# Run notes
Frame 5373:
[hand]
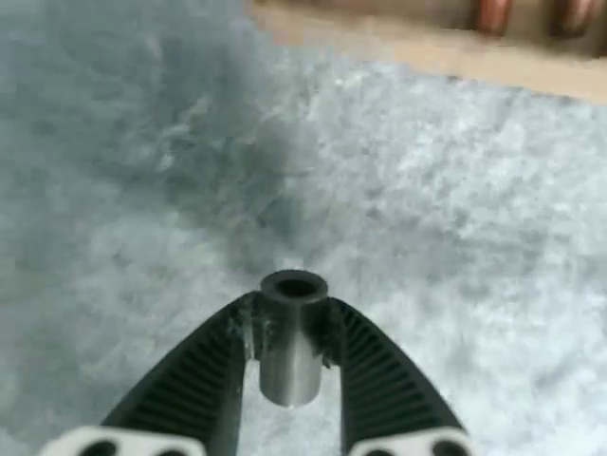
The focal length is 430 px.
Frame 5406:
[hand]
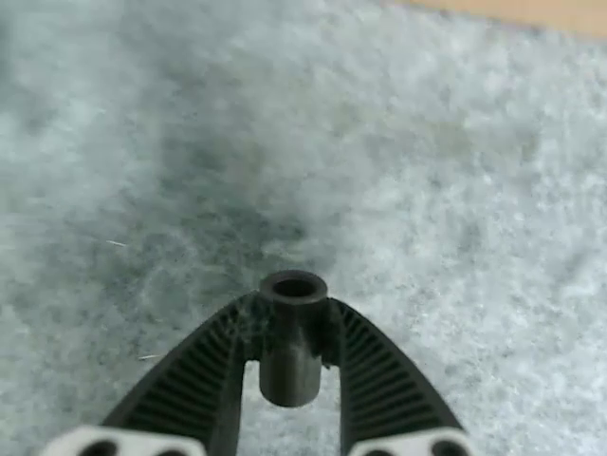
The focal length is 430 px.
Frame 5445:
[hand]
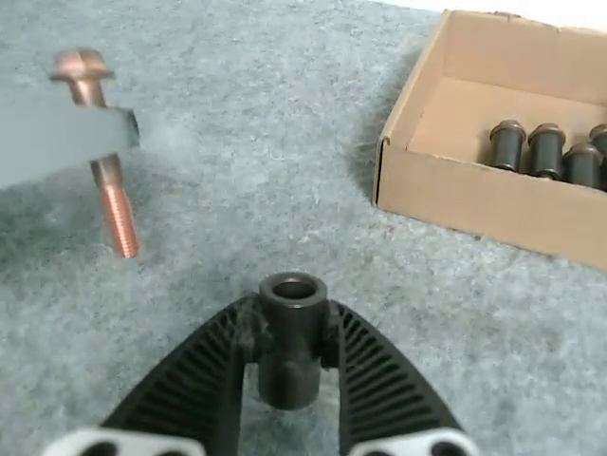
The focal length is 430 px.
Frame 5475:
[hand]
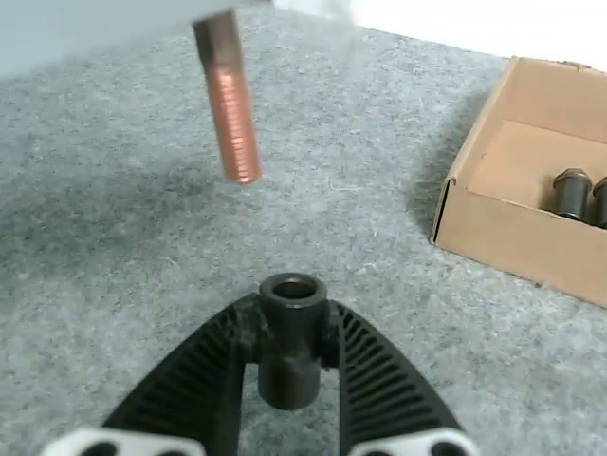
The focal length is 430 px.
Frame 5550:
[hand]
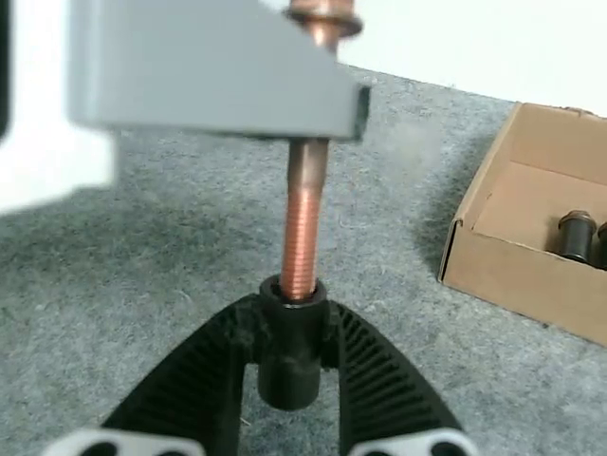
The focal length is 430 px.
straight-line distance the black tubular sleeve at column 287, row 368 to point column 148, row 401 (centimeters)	4
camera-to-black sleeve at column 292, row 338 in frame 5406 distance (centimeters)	11
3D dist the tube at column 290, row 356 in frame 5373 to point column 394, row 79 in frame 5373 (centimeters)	9
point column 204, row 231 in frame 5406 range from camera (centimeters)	17
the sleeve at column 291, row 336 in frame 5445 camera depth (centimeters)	11
